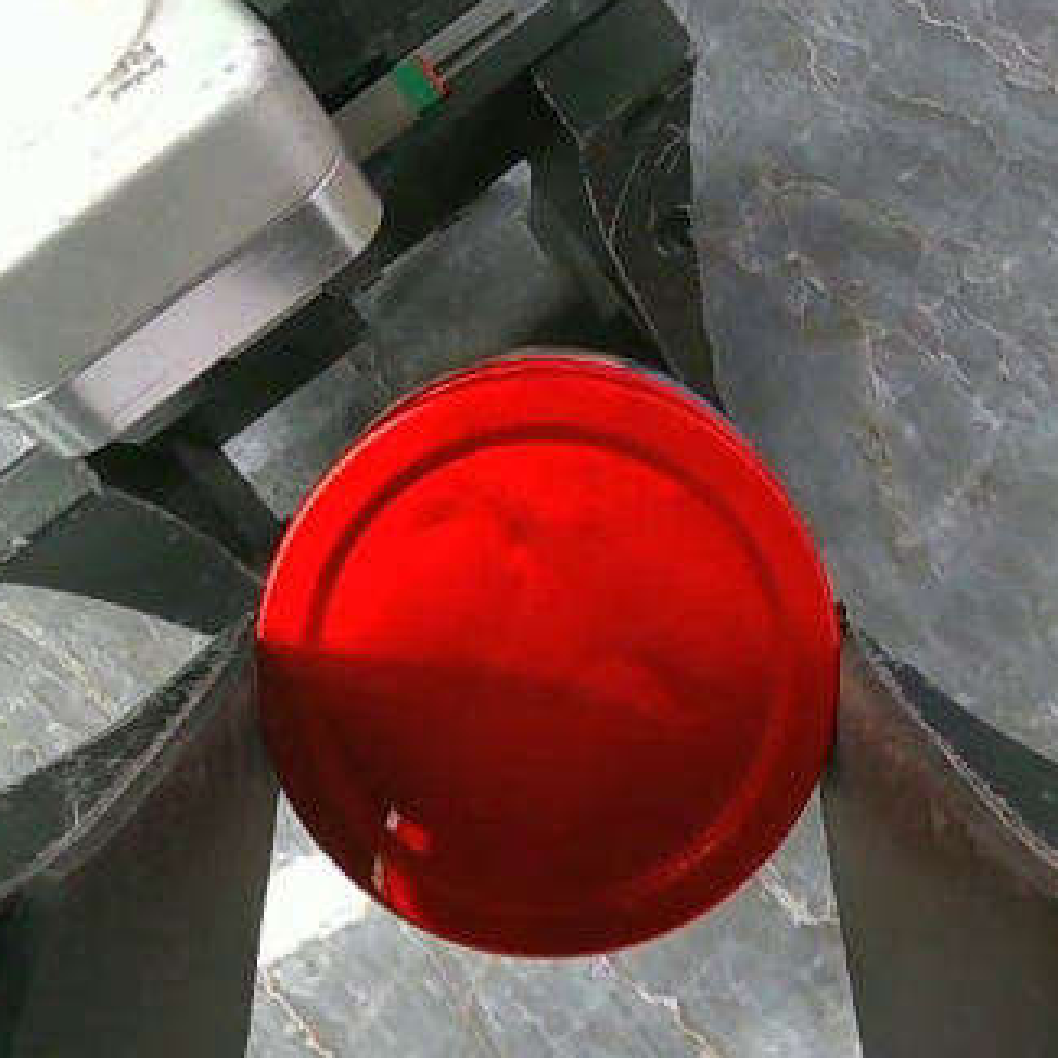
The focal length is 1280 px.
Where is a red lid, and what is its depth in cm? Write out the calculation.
Location: (555, 629)
Opposite edges: (345, 869), (757, 457)
Size in the image = sqrt((757 - 345)^2 + (869 - 457)^2) = 583 px
Physical size: about 6.4 cm
Distance = focal length * physical size / size in the image = 1280 * 6.4 / 583 = 14.1 cm
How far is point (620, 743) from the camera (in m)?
0.138
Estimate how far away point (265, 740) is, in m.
0.136
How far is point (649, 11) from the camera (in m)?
0.170
